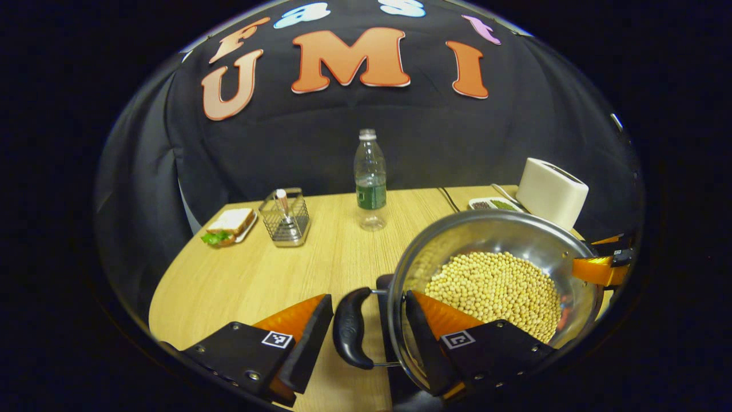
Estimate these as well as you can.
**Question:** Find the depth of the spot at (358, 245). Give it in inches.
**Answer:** 12.3

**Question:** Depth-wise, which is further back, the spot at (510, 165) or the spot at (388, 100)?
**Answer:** spot at (510, 165)

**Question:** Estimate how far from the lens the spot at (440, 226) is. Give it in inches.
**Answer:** 7.5

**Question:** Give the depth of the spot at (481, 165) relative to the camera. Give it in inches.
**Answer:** 21.7

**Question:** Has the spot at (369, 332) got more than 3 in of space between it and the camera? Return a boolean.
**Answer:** true

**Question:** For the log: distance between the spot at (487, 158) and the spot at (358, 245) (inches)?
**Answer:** 22.8

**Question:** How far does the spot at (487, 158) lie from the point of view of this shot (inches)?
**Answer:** 20.9

